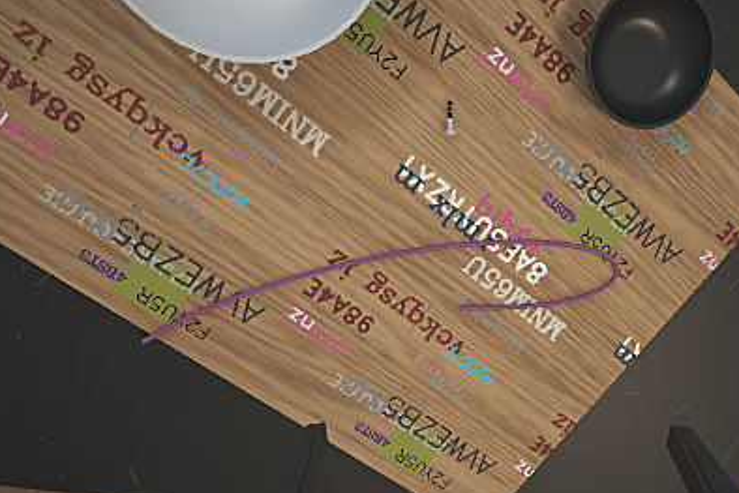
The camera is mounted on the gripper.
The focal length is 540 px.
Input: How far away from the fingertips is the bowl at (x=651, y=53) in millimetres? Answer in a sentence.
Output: The gap from the gripper tips to the bowl at (x=651, y=53) is around 350 millimeters.
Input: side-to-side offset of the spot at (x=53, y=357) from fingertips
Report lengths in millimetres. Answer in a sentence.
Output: With respect to the gripper tips, the lateral displacement of the spot at (x=53, y=357) is 283 millimeters left.
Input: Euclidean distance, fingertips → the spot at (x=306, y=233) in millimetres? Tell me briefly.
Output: The spot at (x=306, y=233) sits 287 millimeters from the gripper's fingertips.
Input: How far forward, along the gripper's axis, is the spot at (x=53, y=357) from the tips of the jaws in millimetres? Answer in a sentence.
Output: Measured along the approach axis, the fingertips are short of the spot at (x=53, y=357) by 211 millimeters.
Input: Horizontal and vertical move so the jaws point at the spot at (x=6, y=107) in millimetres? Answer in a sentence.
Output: The end effector points straight at the spot at (x=6, y=107) after shifting 280 millimeters left and 21 millimeters up.
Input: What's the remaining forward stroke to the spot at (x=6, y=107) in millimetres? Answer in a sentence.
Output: Moving straight along its axis, the tool tip reaches the level of the spot at (x=6, y=107) after 247 millimeters.
